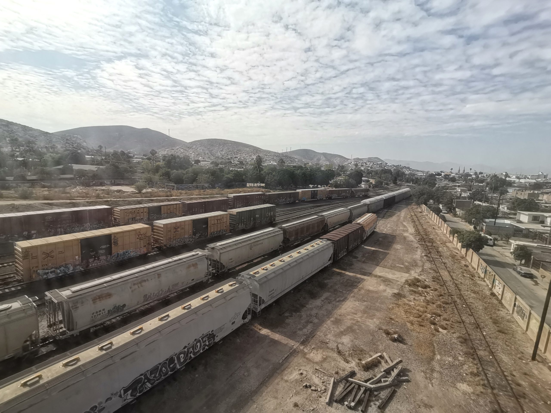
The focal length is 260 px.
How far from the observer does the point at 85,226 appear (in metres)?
29.5

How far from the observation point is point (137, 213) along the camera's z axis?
1280 inches

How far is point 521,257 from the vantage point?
115ft

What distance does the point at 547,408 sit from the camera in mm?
10945

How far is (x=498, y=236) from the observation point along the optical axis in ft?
166

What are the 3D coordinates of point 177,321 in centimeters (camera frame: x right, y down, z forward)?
(-401, 470, 1078)

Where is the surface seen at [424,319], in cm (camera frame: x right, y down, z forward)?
(967, 734, 1719)

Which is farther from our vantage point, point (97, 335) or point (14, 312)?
point (97, 335)

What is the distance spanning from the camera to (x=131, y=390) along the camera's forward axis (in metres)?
9.17

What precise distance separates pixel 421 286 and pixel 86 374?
23.1m

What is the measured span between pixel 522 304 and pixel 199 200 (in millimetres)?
49404

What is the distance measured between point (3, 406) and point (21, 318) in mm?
5827

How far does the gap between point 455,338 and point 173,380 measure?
50.5ft

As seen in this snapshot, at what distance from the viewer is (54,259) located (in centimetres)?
1856

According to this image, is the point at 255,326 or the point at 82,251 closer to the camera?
the point at 255,326

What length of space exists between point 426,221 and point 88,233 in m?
60.5

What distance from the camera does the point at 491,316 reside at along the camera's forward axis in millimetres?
18359

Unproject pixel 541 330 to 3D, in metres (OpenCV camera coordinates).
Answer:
(14.24, 6.64, 14.13)

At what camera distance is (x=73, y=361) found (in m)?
8.21

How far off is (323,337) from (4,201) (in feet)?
183

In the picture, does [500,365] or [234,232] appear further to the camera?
[234,232]

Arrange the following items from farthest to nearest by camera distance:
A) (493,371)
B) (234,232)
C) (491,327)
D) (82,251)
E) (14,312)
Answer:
(234,232) > (82,251) > (491,327) > (493,371) > (14,312)

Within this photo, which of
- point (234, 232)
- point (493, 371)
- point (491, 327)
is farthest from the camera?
point (234, 232)
